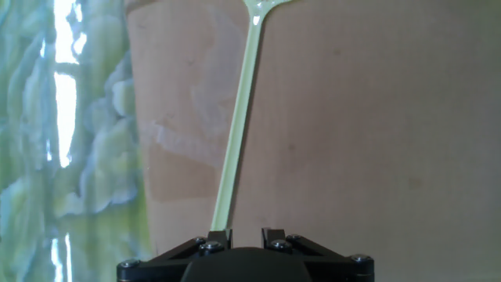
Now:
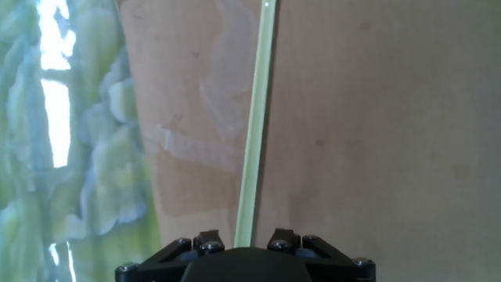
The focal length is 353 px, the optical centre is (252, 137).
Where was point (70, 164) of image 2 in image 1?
[74, 148]
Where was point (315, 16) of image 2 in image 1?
[296, 38]
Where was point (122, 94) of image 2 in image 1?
[124, 91]
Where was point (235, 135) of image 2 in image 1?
[218, 135]
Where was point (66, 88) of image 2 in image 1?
[75, 82]
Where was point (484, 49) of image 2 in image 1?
[442, 78]
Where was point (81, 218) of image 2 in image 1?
[79, 196]
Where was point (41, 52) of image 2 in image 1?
[56, 50]
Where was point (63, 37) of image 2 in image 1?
[76, 38]
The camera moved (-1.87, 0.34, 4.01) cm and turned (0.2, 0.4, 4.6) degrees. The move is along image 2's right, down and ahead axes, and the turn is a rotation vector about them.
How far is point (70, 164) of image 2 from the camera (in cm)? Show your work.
Same point in image 1: (74, 148)
Lens distortion: small
Without the rotation = (74, 148) rotated by (-0.2, -0.4, -4.6) degrees = (72, 164)
Disparity in x = 72 - 70 = 2 px, too small to triangulate
Estimated depth ≈ 28.4 cm
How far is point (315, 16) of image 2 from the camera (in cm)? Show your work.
Same point in image 1: (296, 38)
Lens distortion: small
Without the rotation = (296, 38) rotated by (-0.2, -0.4, -4.6) degrees = (285, 36)
Disparity in x = 285 - 315 = -30 px
Pixels from centre = 285 - 252 = 33 px
Depth = (focal length × move right - pixels from centre × move ahead) / disparity = (353 × (-1.87) - 33 × 4.01) / (-30) = (-660.11 - 132.33) / (-30) = -792.44 / (-30) = 26.4 cm
